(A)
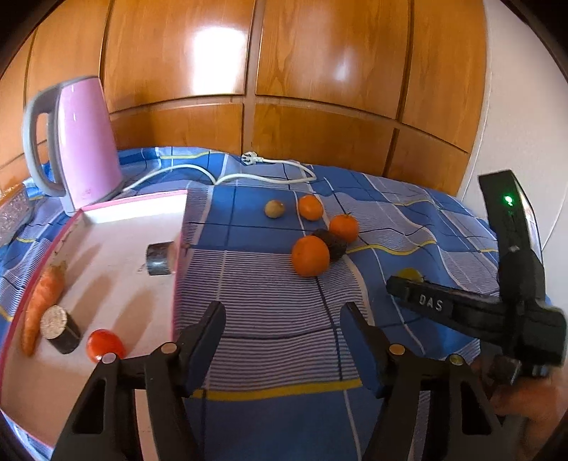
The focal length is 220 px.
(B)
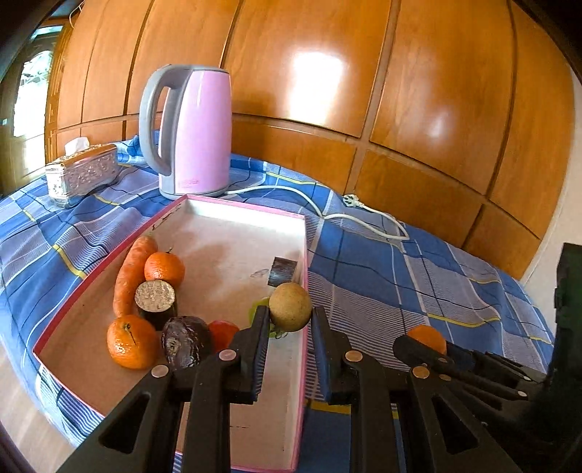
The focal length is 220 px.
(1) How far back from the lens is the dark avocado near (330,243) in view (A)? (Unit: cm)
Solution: 23
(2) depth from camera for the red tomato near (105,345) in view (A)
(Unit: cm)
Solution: 10
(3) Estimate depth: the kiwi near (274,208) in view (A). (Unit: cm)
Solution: 29
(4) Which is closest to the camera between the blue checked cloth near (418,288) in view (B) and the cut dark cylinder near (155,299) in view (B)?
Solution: cut dark cylinder
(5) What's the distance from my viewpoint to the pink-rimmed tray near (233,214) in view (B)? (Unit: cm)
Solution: 31
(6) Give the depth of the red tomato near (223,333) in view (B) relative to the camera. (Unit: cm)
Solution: 14
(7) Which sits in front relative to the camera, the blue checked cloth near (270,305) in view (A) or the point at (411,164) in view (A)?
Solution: blue checked cloth near (270,305) in view (A)
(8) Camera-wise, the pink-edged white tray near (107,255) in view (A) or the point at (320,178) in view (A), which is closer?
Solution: pink-edged white tray near (107,255) in view (A)
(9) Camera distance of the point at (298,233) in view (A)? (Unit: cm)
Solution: 28
